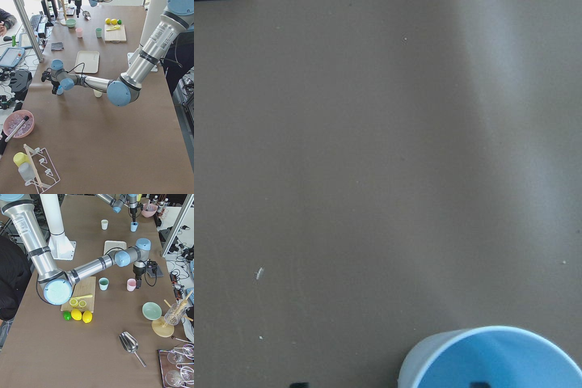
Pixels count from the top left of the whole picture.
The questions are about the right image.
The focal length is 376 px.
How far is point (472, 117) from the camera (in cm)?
26.5
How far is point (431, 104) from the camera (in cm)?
26.6
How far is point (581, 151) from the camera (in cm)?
26.3
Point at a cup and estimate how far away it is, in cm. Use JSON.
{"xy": [499, 360], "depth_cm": 22.0}
